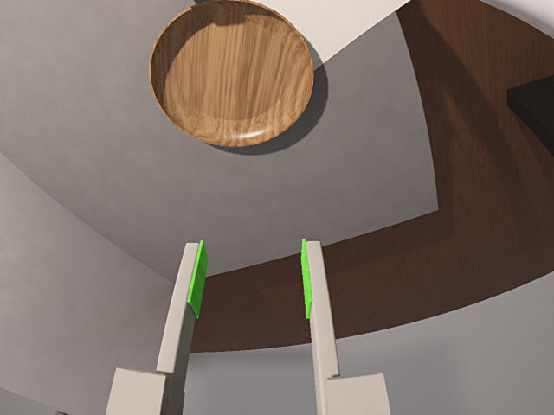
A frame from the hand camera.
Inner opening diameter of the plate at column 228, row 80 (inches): 9.4 in
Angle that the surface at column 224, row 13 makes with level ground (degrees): 23 degrees
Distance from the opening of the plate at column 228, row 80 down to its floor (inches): 1.2 in
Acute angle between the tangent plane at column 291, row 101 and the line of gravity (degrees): 60 degrees
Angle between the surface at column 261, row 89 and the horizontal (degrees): 0 degrees
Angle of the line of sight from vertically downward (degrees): 49 degrees
